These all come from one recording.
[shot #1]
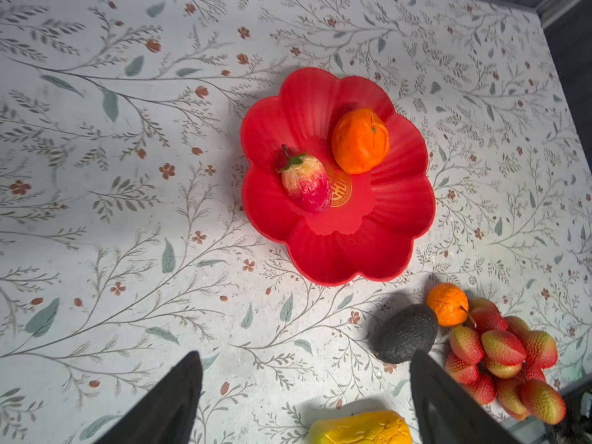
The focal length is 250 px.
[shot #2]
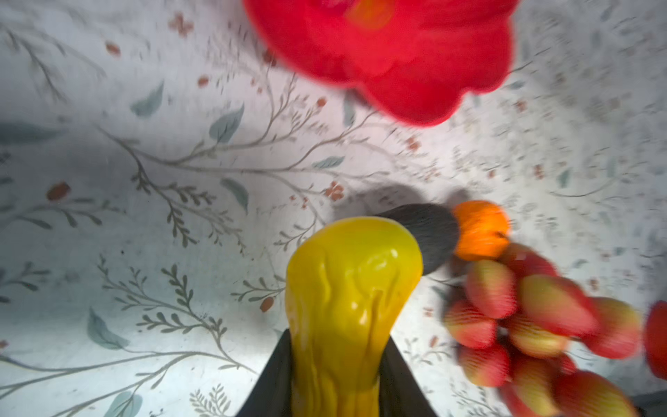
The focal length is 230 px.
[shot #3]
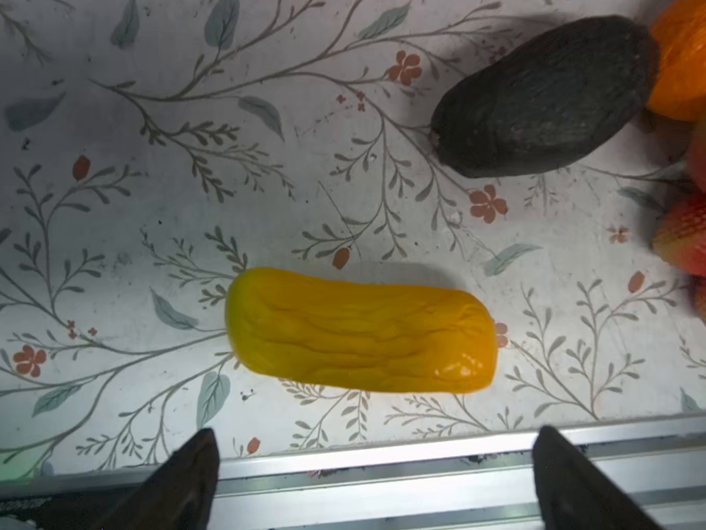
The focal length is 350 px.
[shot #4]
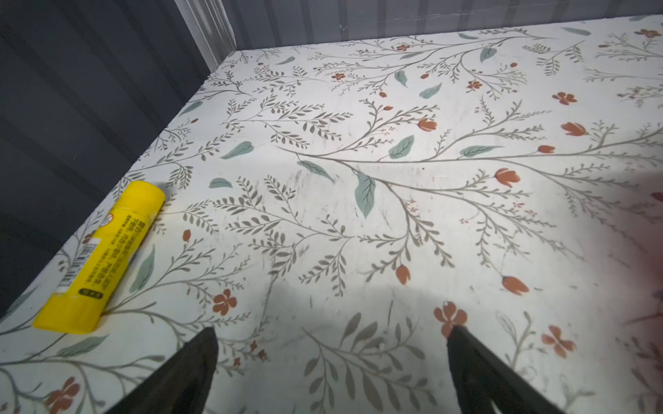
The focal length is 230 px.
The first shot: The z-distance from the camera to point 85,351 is 23.8 cm.
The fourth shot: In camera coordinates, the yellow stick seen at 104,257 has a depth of 14.6 cm.
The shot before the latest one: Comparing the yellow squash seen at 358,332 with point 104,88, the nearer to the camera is the yellow squash seen at 358,332.
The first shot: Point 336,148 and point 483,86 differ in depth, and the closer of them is point 336,148.
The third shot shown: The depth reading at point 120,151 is 17.5 cm.
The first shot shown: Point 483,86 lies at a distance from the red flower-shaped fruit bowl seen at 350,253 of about 43.8 cm.
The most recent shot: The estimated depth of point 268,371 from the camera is 11.7 cm.
